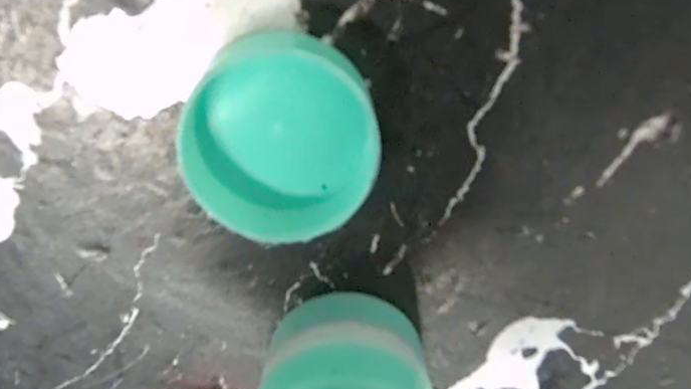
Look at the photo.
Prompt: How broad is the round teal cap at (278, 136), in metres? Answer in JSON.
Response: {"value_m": 0.026}

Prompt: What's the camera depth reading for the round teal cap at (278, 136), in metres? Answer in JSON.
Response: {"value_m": 0.092}

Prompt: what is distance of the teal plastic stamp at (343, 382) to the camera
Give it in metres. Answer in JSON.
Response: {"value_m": 0.090}

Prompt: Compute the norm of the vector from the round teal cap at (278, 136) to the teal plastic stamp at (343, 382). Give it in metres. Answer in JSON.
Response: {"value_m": 0.032}

